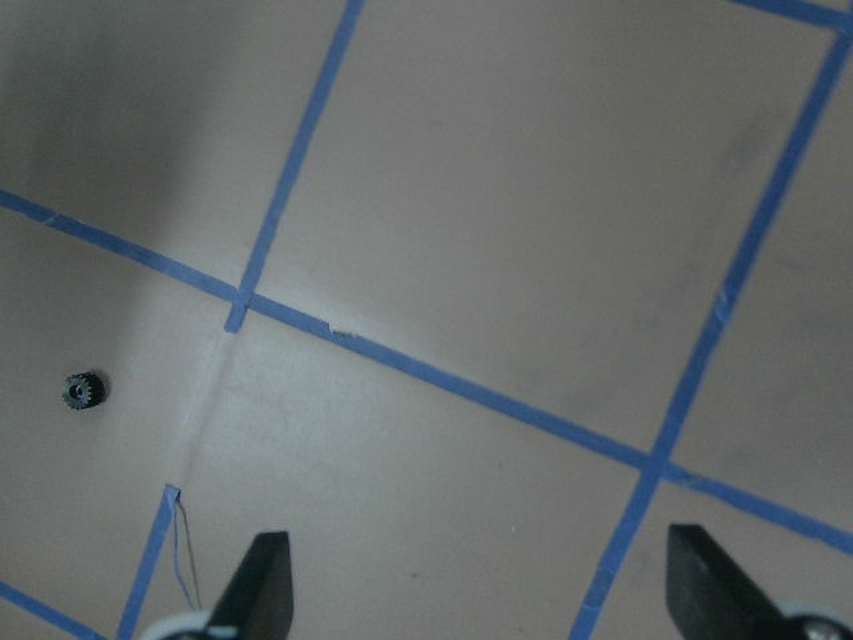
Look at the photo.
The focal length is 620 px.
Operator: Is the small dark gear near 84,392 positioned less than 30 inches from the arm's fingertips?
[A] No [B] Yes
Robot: [B] Yes
